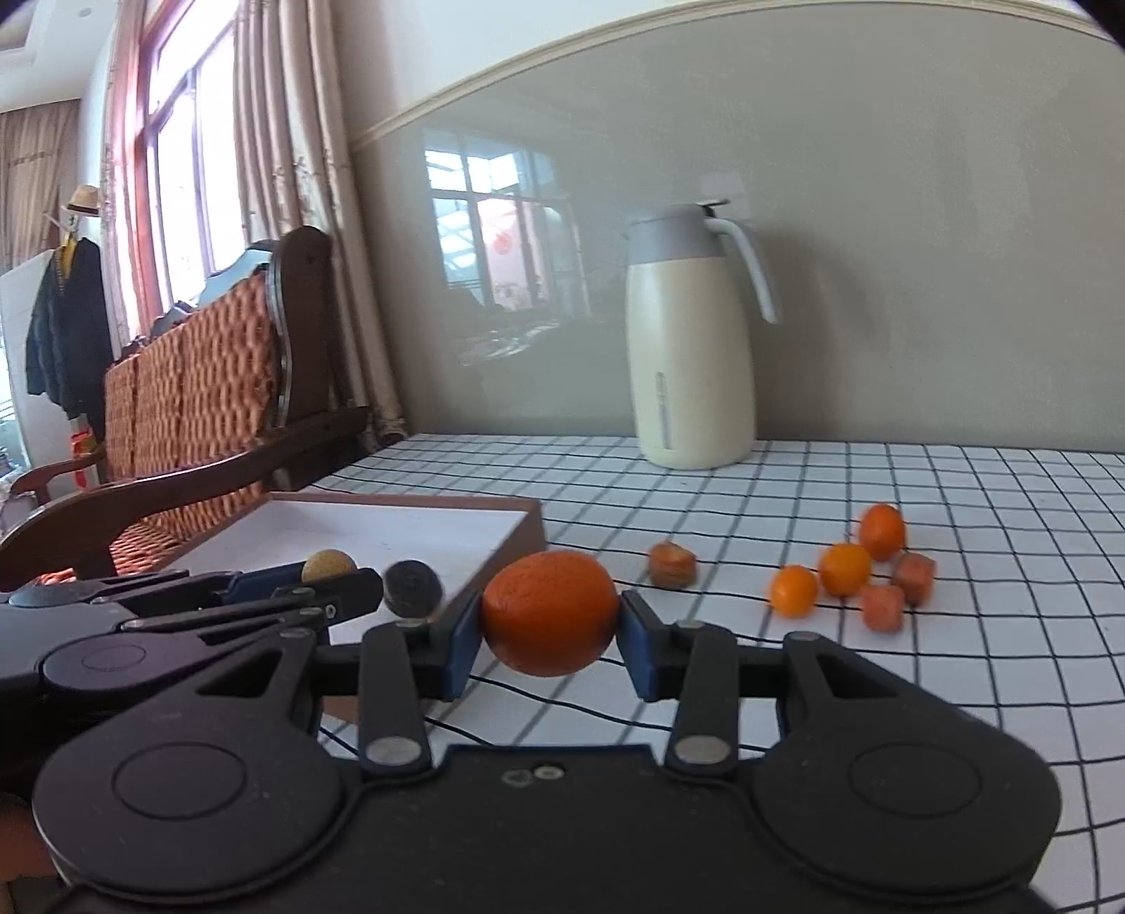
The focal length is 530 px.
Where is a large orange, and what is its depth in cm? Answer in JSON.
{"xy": [548, 610], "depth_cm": 12.2}
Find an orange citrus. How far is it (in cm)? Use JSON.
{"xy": [845, 563], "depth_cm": 28.4}
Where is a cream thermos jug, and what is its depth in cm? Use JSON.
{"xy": [689, 335], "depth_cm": 48.9}
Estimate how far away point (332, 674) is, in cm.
8.4
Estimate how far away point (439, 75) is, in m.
0.664
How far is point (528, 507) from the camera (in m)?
0.407
